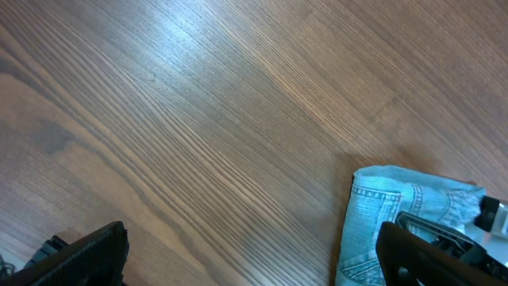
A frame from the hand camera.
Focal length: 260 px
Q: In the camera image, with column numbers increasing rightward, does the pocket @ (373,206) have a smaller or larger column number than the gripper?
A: larger
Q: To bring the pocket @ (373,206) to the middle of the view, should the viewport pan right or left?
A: right
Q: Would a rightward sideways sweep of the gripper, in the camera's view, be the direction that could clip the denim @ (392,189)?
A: yes
